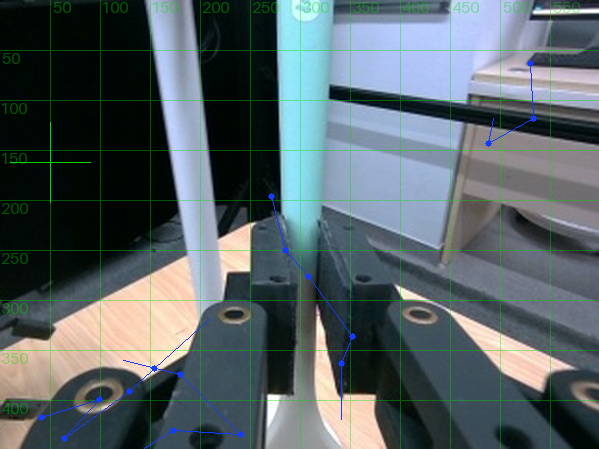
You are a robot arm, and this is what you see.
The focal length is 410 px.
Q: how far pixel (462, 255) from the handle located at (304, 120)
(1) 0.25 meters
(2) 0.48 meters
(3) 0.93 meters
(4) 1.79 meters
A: (4) 1.79 meters
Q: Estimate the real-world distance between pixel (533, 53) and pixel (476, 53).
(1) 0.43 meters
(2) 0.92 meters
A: (1) 0.43 meters
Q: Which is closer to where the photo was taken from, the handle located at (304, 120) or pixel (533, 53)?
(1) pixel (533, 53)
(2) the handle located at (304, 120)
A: (2) the handle located at (304, 120)
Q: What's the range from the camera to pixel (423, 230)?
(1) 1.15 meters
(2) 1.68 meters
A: (2) 1.68 meters
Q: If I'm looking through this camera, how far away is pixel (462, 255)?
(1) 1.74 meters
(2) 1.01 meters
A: (1) 1.74 meters
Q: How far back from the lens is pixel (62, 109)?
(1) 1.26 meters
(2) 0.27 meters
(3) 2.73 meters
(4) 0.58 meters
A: (1) 1.26 meters
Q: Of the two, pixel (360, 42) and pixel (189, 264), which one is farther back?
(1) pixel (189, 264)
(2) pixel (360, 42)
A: (2) pixel (360, 42)
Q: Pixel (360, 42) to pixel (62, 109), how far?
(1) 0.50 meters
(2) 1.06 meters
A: (2) 1.06 meters
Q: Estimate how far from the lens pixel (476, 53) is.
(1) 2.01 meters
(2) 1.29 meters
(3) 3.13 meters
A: (2) 1.29 meters
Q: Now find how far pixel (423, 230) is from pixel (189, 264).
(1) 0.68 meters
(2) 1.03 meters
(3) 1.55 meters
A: (3) 1.55 meters
